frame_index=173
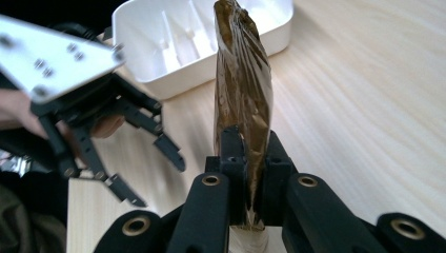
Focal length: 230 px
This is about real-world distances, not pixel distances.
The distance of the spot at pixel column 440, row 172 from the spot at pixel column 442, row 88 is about 100 mm.
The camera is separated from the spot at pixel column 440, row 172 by 204 mm.
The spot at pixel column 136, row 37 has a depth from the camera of 371 mm.
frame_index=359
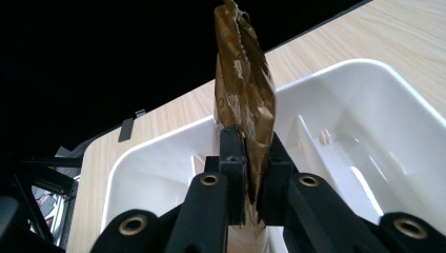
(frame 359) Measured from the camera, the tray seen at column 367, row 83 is 177 mm away.
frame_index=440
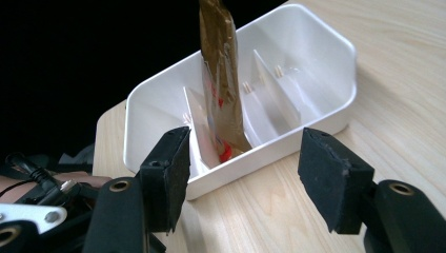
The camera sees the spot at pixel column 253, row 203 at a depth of 243 mm.
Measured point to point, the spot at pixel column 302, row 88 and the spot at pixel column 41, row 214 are 289 mm apart.
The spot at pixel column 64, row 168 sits 1294 mm from the camera.
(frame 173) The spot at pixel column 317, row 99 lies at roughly 277 mm from the camera.
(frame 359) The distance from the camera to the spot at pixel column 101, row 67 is 988 mm.
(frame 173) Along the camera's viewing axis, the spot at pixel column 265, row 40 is 299 mm out.
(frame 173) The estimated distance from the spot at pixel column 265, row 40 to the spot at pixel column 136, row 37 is 213 mm.
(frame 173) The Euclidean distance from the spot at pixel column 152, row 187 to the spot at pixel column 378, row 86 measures 291 mm.
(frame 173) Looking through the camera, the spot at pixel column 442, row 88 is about 245 mm away.
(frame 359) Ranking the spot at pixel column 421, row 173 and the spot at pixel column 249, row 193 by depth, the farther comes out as the spot at pixel column 421, row 173.
